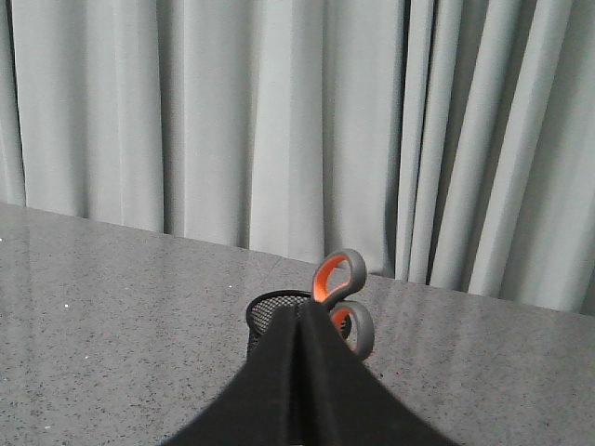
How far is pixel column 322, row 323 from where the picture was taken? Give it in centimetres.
10.0 centimetres
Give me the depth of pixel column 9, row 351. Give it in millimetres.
446 millimetres
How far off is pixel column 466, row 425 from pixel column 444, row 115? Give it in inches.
16.7 inches
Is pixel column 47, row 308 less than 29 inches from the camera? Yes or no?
yes
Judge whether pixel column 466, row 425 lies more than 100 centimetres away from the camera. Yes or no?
no
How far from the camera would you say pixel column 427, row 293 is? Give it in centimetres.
67.9 centimetres
